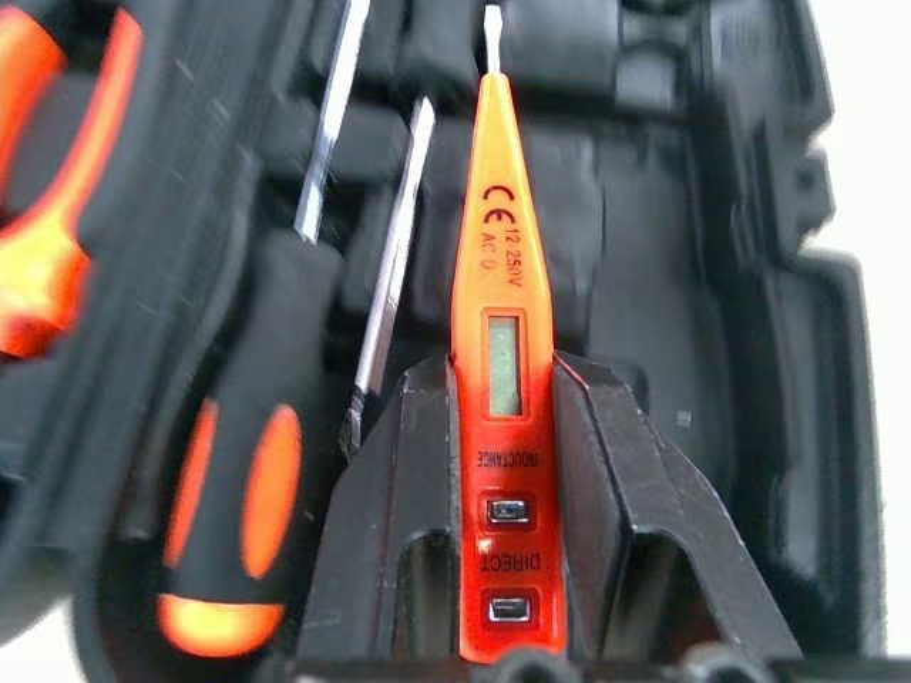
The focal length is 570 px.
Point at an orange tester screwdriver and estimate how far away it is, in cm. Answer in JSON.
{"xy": [493, 285], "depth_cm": 9.3}
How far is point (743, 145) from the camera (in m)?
0.137
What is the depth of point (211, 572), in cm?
9.6
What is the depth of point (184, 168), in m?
0.123
